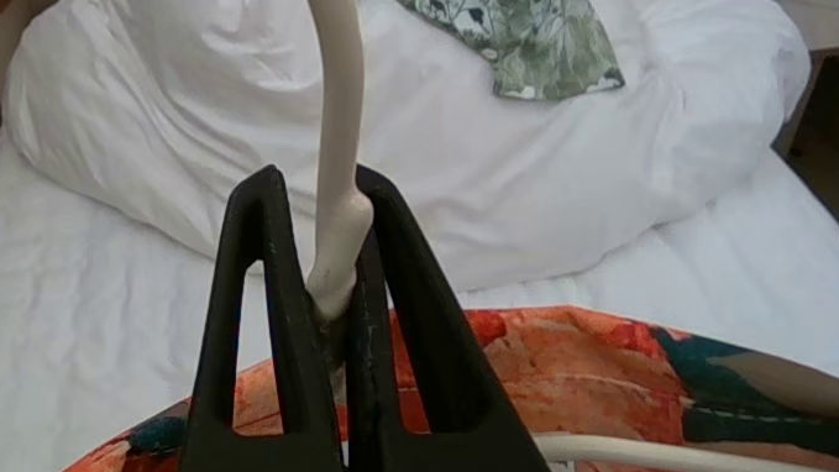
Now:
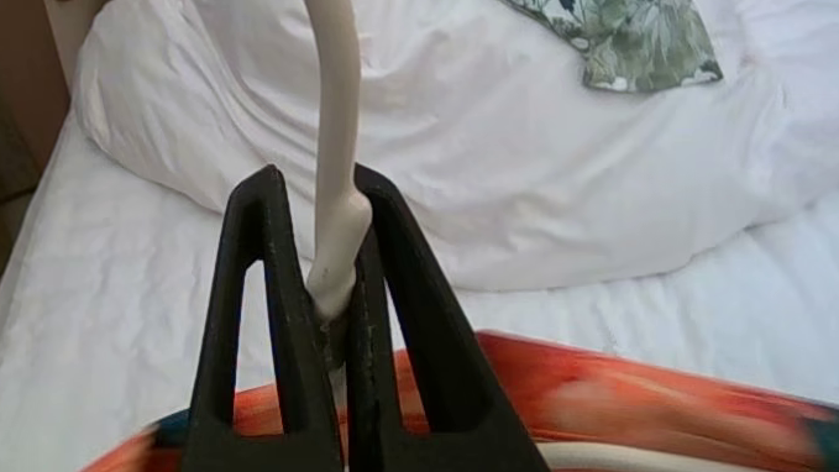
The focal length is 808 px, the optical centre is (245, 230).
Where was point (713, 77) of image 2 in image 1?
[616, 84]
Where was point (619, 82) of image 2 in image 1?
[527, 90]
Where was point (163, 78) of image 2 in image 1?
[91, 92]
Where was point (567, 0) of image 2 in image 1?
[477, 12]
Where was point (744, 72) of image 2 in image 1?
[646, 78]
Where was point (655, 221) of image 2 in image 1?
[567, 223]
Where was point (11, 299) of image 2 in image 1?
out of view
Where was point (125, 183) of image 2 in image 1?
[56, 197]
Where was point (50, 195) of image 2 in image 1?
out of view
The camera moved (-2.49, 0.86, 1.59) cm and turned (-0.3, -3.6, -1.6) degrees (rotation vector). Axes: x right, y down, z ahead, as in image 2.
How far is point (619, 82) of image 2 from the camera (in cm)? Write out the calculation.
Same point in image 1: (527, 90)
Lens distortion: small
Corrected for the turn = (527, 90) rotated by (0.3, 3.6, 1.6) degrees = (590, 91)
Disparity in x = 590 - 619 = -29 px
Pixels from centre = 590 - 245 = 345 px
Depth = (focal length * move right - pixels from centre * move ahead) / disparity = (808 * (-2.49) - 345 * 1.59) / (-29) = (-2011.92 - 548.55) / (-29) = -2560.47 / (-29) = 88.3 cm
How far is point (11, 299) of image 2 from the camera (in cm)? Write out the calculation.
Same point in image 1: out of view, so can't triangulate
Depth by eye ≈ 105.5 cm
